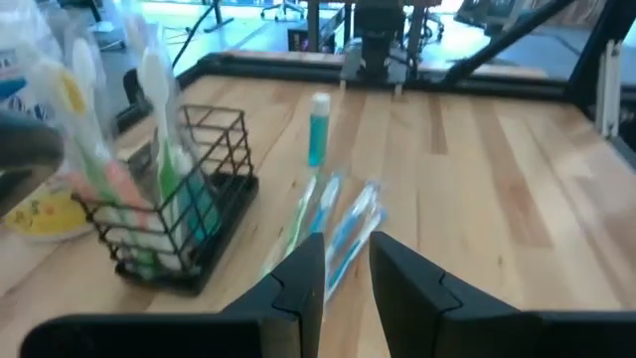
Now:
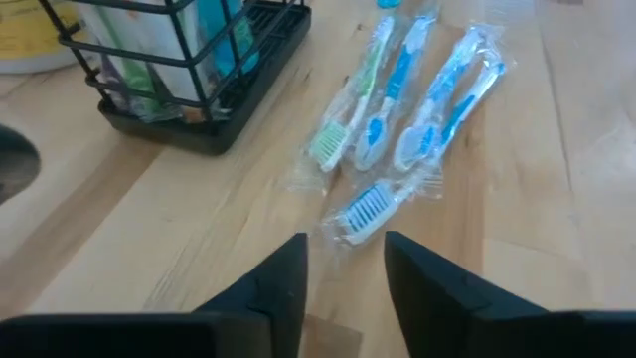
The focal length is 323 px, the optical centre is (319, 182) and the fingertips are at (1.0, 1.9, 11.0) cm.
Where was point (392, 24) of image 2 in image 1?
[314, 184]
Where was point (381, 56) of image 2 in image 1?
[304, 212]
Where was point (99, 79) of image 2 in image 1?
[118, 256]
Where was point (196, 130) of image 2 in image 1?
[178, 284]
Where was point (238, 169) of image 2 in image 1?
[208, 304]
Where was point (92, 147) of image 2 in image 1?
[108, 297]
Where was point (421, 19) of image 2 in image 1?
[335, 178]
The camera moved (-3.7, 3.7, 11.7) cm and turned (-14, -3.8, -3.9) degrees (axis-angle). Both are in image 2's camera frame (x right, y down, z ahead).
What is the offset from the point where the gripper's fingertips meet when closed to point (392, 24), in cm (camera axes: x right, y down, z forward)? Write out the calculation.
Match in image 1: (314, 184)
Lens distortion: small
With the camera's turn undone = (314, 184) rotated by (14, 3.8, 3.9) degrees = (338, 104)
Disparity in y = 104 - 24 = 80 px
Pixels from centre = 104 - 182 = -78 px
Depth = (focal length × move down - pixels from centre × move ahead) / disparity = (323 × 3.7 - (-78) × 11.7) / 80 = (1195.1 - (-912.6)) / 80 = 2107.7 / 80 = 26.3 cm
Right of the camera = (x - centre x) × depth / focal length = (392 - 319) × 26.3 / 323 = 5.9 cm
Down from the camera = (y - centre y) × depth / focal length = (24 - 182) × 26.3 / 323 = -12.9 cm
From the fingertips = (right, down, depth) - fingertips = (5.9, -12.9, 26.3) - (1.0, 1.9, 11.0) = (4.9, -14.8, 15.3) cm
If I closed now, would that point be between the fingertips? no
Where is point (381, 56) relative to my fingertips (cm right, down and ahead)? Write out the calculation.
Match in image 1: (304, 212)
Lens distortion: small
With the camera's turn undone = (304, 212) rotated by (14, 3.8, 3.9) degrees = (326, 132)
Disparity in y = 132 - 56 = 76 px
Pixels from centre = 132 - 182 = -50 px
Depth = (focal length × move down - pixels from centre × move ahead) / disparity = (323 × 3.7 - (-50) × 11.7) / 76 = (1195.1 - (-585)) / 76 = 1780.1 / 76 = 23.4 cm
Right of the camera = (x - centre x) × depth / focal length = (381 - 319) × 23.4 / 323 = 4.5 cm
Down from the camera = (y - centre y) × depth / focal length = (56 - 182) × 23.4 / 323 = -9.1 cm
From the fingertips = (right, down, depth) - fingertips = (4.5, -9.1, 23.4) - (1.0, 1.9, 11.0) = (3.5, -11.0, 12.4) cm
If I closed now, would that point be between the fingertips? no
